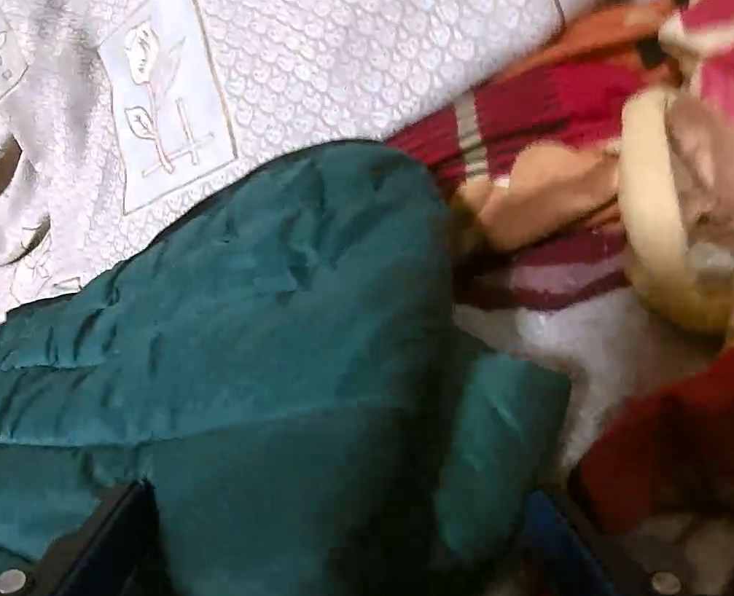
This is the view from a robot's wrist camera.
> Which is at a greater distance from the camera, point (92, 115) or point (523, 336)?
point (92, 115)
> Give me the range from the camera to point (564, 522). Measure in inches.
3.2
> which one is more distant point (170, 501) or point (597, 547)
point (170, 501)
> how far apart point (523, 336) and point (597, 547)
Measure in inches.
3.6
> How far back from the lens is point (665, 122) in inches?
5.2
